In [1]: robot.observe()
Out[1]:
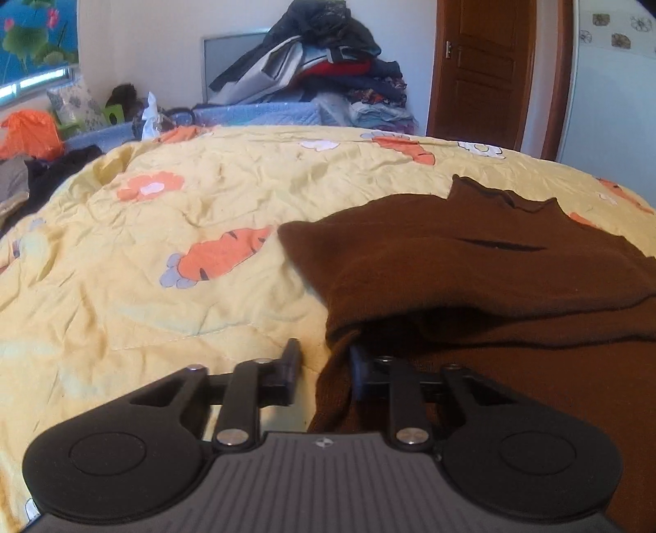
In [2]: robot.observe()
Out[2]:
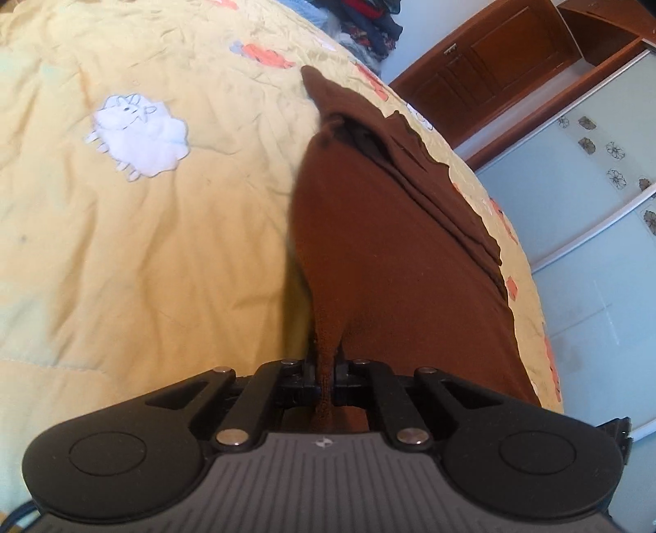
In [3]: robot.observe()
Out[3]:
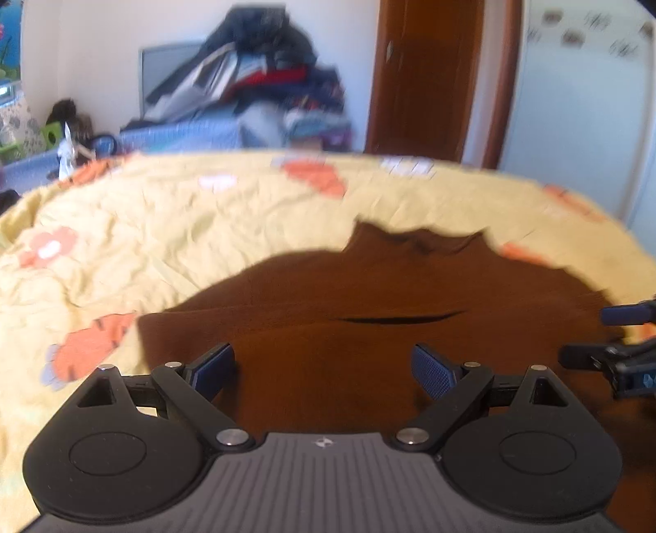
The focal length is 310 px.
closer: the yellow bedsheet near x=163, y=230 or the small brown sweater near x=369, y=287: small brown sweater
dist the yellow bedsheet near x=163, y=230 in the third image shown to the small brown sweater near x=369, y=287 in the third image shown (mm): 222
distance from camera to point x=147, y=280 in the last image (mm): 234
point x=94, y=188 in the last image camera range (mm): 385
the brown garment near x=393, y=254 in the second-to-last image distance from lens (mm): 244
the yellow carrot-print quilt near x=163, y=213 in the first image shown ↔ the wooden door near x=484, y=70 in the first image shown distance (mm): 2587
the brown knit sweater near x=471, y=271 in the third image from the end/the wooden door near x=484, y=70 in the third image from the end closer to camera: brown knit sweater
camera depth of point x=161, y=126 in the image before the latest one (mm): 155
